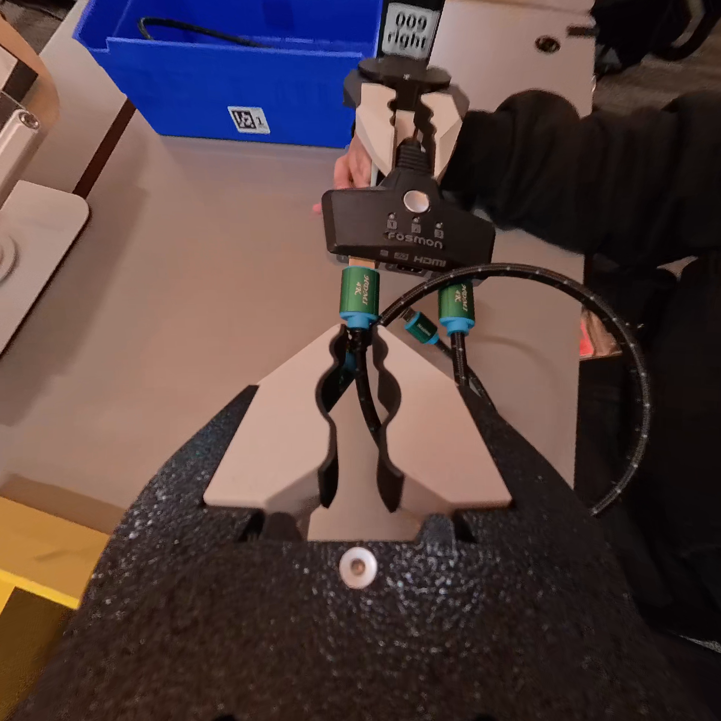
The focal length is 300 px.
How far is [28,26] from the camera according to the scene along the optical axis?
60.18 inches

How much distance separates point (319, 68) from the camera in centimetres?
28.5

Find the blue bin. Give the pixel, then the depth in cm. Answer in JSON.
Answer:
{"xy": [234, 74], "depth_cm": 29.9}

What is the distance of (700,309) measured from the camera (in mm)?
276

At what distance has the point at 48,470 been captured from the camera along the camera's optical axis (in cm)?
28.2

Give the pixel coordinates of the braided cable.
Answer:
[364,394]

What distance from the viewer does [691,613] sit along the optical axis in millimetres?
284

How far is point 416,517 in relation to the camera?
7.2 cm

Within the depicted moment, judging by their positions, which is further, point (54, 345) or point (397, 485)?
point (54, 345)

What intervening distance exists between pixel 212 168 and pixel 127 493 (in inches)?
14.65

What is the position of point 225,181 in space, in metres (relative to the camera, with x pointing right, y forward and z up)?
(-0.164, 0.369, 0.219)

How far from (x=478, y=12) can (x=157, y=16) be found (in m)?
0.440

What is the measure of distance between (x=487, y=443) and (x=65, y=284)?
452 millimetres

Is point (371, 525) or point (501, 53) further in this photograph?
point (501, 53)

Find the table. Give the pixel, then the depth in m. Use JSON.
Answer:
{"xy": [175, 273], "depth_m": 0.336}

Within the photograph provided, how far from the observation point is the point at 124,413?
29.5 cm

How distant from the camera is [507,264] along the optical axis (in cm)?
15.0

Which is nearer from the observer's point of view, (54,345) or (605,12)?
(54,345)

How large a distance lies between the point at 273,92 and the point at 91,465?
41.0cm

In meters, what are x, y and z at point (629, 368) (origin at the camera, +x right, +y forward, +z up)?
(0.302, 0.340, -0.009)

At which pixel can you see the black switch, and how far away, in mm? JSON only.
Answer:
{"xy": [408, 230], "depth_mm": 158}
